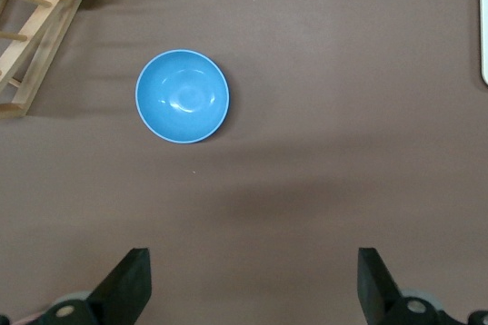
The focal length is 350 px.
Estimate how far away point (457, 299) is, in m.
0.593
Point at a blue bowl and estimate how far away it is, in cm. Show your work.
Pixel: (182, 96)
Endpoints: (135, 96), (228, 96)
Size in the image = 228 − 135 = 93 px
Actual size ≈ 13.1 cm
Distance = focal length × actual size ÷ size in the image = 350 × 13.1 ÷ 93 = 49.3 cm
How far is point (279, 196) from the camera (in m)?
0.570
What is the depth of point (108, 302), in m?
0.115
